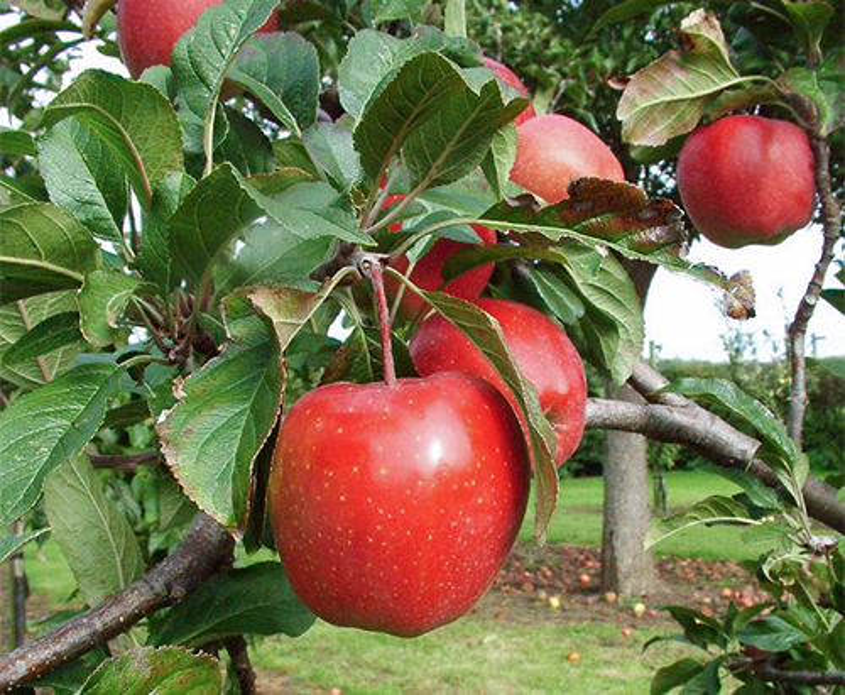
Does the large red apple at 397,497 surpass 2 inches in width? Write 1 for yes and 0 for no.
1
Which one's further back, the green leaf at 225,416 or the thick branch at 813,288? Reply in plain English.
Of the green leaf at 225,416 and the thick branch at 813,288, the more distant from the viewpoint is the thick branch.
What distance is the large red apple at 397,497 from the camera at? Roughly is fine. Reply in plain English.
In camera coordinates, the large red apple at 397,497 has a depth of 42 centimeters.
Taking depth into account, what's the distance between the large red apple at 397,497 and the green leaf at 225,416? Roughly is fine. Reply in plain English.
As the crow flies, the large red apple at 397,497 to the green leaf at 225,416 is 6 centimeters.
